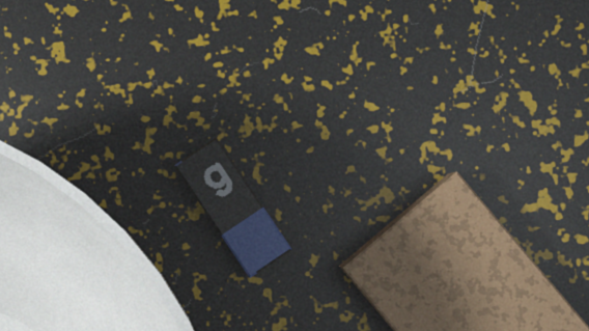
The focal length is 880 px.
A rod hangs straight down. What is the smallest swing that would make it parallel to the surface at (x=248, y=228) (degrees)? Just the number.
90
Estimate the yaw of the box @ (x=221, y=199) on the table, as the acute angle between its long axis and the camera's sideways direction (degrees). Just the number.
56
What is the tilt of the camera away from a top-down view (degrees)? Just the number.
5
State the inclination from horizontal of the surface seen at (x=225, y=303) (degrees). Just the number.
0
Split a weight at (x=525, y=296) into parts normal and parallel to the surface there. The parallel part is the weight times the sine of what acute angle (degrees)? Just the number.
0
